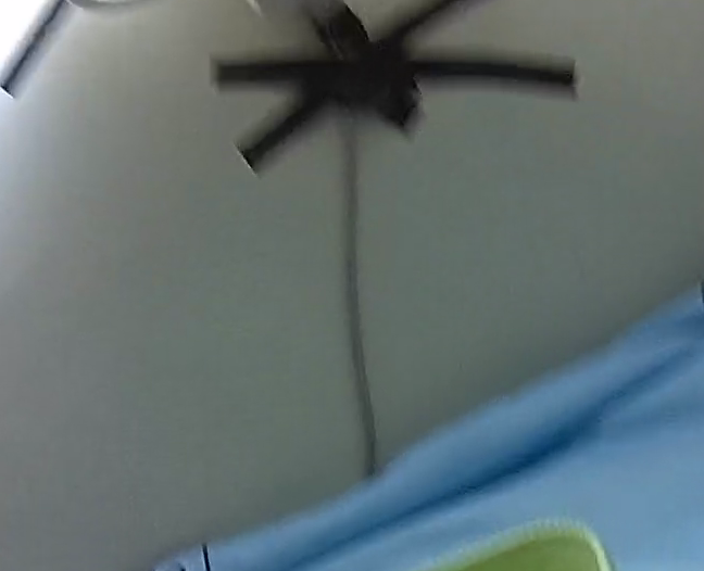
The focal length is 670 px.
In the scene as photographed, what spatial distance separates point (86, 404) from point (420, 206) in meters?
0.258

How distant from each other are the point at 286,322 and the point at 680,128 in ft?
0.878

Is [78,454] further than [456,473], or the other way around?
[78,454]

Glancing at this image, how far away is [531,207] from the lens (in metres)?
0.382

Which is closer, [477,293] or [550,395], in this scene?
[550,395]

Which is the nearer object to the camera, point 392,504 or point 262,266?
point 392,504

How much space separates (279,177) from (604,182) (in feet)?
0.617

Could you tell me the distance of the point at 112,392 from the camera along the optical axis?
43.2cm

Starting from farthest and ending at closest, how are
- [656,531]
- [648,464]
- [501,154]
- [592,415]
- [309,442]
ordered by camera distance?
1. [309,442]
2. [501,154]
3. [592,415]
4. [648,464]
5. [656,531]

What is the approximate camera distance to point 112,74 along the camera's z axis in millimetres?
397

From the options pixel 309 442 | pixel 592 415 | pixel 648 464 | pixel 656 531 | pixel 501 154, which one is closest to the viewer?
pixel 656 531

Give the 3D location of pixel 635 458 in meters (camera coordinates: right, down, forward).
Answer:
(0.138, 0.078, 0.299)

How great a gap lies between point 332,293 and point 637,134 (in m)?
0.206

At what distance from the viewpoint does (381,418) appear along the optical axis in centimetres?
41.3

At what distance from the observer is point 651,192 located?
0.371 meters

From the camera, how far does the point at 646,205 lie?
372 millimetres

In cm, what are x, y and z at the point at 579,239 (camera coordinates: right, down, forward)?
(13.1, -3.2, 38.1)

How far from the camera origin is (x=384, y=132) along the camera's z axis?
38.7cm

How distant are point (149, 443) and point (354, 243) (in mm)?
193

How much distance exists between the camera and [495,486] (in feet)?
1.132

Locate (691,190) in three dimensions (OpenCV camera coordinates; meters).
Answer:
(0.198, -0.069, 0.366)

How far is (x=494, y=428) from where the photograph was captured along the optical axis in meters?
0.359

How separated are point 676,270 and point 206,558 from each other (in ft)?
1.159
